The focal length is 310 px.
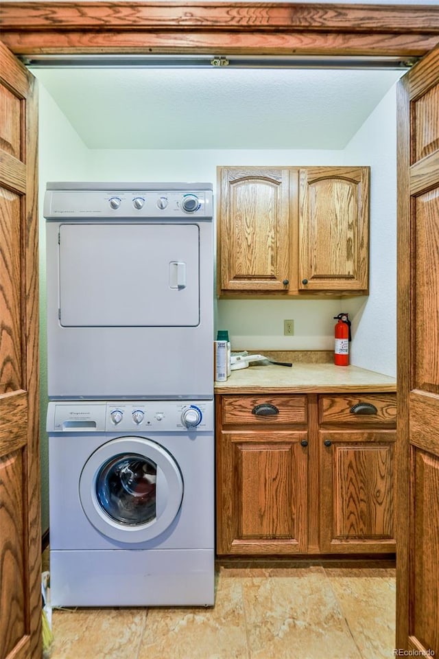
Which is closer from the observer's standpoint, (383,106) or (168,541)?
(168,541)

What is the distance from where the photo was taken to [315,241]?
1.97 meters

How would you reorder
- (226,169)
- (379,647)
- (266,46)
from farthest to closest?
(226,169), (379,647), (266,46)

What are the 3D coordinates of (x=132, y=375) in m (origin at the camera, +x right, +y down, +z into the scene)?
(-0.38, 0.20, 1.38)

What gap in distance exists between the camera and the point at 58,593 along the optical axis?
1380 mm

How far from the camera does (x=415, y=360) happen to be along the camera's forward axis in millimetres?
1010

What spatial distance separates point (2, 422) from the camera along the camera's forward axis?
95 centimetres

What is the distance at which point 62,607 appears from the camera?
4.56 ft

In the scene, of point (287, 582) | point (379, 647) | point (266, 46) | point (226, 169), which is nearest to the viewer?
point (266, 46)

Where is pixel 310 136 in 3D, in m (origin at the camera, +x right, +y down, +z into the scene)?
(0.61, -1.29, 2.10)

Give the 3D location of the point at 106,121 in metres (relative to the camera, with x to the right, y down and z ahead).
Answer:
(-0.70, -1.28, 1.93)

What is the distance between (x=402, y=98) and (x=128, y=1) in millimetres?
905

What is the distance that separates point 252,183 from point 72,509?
198cm

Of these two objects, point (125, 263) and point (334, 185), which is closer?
point (125, 263)

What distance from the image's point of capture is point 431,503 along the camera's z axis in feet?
3.13

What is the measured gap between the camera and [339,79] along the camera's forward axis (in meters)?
1.59

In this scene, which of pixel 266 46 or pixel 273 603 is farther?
pixel 273 603

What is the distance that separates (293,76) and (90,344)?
1648 mm

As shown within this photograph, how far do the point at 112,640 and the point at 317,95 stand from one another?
108 inches

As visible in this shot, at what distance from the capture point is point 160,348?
1.38 m

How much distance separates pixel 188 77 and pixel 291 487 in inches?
83.5

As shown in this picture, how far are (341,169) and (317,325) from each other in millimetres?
1031

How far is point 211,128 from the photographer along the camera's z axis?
2.01 m
